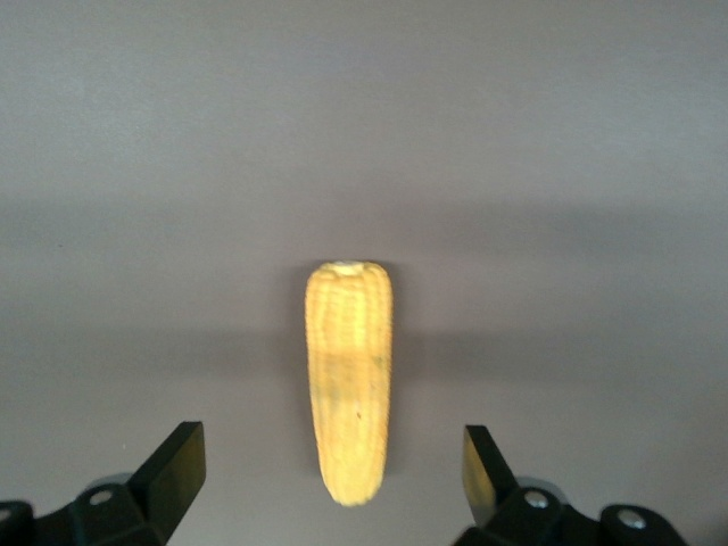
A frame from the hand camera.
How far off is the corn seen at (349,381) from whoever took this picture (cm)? 24.7 cm
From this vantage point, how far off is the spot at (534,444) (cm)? 30.6 cm
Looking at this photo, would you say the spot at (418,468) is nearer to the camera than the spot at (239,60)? no
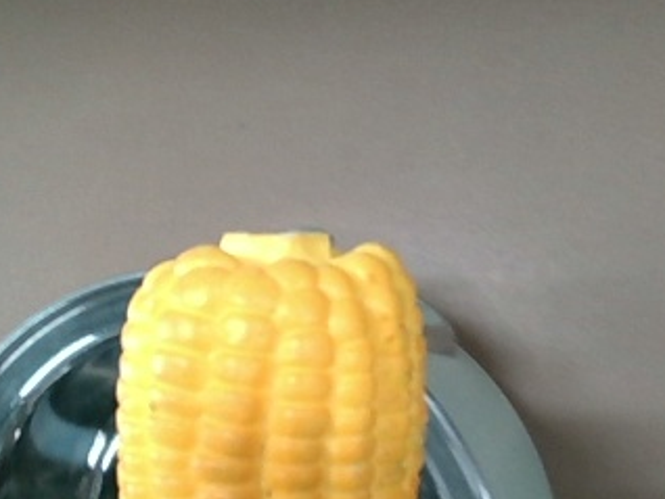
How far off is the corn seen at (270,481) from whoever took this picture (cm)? 11.2 cm
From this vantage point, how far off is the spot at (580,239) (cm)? 37.6 cm
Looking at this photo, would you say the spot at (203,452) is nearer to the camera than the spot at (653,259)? yes
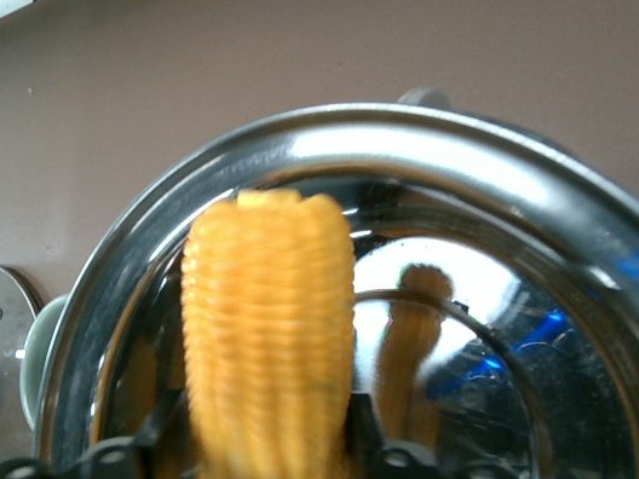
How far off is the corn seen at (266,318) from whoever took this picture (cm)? 12.9 cm
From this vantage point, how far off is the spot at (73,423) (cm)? 18.2 cm
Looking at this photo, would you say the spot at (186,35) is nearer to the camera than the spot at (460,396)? no
